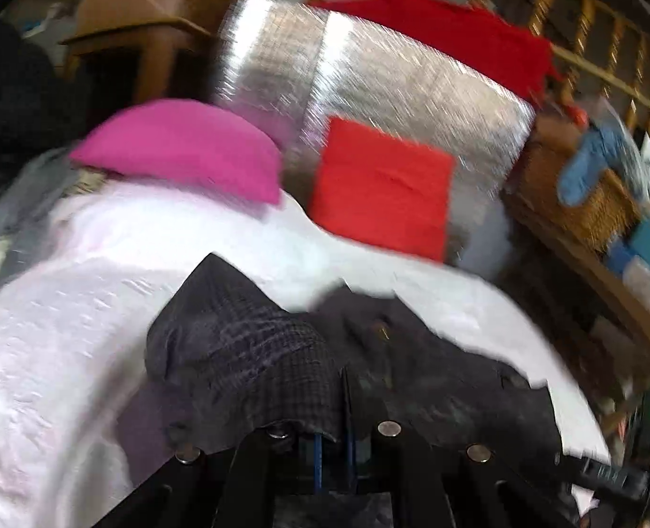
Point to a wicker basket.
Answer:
(603, 212)

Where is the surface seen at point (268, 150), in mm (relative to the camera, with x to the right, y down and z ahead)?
(-112, -231, 547)

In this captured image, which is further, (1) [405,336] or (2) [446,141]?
(2) [446,141]

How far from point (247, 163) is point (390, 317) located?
327 mm

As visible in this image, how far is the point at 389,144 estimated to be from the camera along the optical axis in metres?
0.78

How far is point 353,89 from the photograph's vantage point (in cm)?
74.7

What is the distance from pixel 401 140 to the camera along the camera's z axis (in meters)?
0.79

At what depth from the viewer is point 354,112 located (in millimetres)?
785

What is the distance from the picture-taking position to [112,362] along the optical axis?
0.23 m

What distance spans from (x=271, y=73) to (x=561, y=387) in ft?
3.52

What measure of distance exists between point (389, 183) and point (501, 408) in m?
0.61

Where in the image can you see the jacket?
(253, 351)

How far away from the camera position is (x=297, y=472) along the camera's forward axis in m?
0.06

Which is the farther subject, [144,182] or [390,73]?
[390,73]

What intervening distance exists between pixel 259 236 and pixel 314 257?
0.11m

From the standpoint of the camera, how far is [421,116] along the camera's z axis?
777 millimetres

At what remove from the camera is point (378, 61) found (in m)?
0.69

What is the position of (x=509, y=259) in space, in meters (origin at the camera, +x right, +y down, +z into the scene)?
(0.758, -0.038, 1.028)

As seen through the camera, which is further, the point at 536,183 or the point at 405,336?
the point at 536,183
